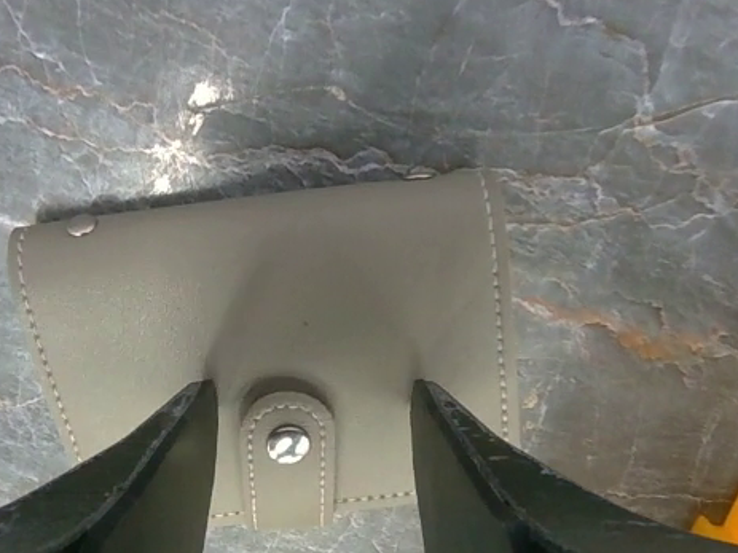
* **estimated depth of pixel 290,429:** 5.9 in
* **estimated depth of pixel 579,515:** 3.1 in
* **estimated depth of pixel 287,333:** 5.9 in
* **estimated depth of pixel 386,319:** 5.9 in
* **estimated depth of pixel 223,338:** 5.8 in
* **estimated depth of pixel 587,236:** 6.5 in
